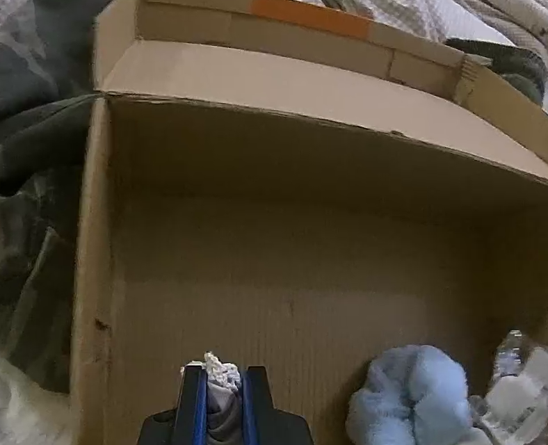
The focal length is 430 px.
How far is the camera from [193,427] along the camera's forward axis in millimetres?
88

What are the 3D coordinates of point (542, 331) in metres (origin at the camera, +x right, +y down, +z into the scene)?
(0.186, 0.068, 0.246)

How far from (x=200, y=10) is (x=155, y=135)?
0.169 m

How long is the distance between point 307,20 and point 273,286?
21.1 centimetres

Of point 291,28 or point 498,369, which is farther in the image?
point 291,28

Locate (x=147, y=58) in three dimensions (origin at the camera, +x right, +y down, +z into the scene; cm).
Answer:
(-6.8, -9.3, 21.9)

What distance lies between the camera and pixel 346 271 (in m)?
0.273

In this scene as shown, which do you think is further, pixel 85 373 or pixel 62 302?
pixel 62 302

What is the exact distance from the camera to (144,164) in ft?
0.680

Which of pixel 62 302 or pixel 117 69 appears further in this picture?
pixel 62 302

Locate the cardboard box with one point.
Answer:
[437,181]

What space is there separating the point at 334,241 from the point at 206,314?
0.096m

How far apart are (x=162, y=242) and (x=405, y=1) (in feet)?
1.166

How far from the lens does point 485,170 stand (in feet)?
0.683

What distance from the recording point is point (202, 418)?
0.312 ft

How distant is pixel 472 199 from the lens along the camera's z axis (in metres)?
0.251

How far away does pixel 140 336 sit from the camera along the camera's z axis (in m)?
0.223

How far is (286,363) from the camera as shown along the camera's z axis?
9.56 inches
